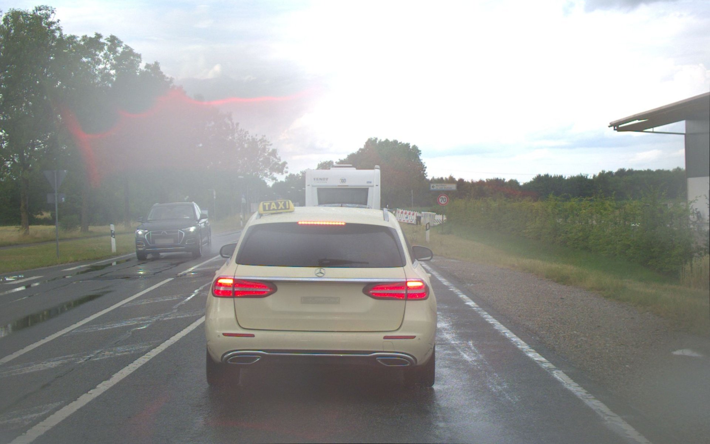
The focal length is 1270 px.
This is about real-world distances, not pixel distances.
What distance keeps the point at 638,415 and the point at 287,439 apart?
8.59 feet

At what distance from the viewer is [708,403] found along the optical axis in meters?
10.3

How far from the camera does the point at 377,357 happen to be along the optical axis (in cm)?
912

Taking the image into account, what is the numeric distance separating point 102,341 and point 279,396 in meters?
5.27

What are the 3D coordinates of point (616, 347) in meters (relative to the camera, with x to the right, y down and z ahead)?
(3.06, 1.50, 14.67)

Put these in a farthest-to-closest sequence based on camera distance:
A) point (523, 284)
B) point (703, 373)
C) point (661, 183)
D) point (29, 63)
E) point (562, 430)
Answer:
1. point (29, 63)
2. point (661, 183)
3. point (523, 284)
4. point (703, 373)
5. point (562, 430)

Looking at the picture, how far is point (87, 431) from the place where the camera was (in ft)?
27.5

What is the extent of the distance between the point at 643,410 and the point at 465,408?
153cm

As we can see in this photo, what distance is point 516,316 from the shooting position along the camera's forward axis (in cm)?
1790

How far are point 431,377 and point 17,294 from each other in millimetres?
14844

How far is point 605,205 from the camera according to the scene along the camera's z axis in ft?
130

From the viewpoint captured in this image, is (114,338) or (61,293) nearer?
(114,338)

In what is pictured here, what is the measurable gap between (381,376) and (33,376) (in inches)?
145

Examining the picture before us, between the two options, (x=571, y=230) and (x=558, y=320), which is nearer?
(x=558, y=320)

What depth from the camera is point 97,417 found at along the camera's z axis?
9023 millimetres

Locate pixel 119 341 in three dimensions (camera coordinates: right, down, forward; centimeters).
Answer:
(-255, 134, 1386)

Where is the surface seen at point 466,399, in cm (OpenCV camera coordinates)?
(88, 139, 980)

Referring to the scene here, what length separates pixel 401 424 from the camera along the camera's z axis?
29.5 feet

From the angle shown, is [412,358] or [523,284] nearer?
[412,358]

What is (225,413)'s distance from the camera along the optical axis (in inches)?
360

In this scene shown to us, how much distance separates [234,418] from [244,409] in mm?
99

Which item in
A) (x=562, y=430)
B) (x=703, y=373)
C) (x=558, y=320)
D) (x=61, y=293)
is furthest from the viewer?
(x=61, y=293)

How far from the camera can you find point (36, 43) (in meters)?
58.2
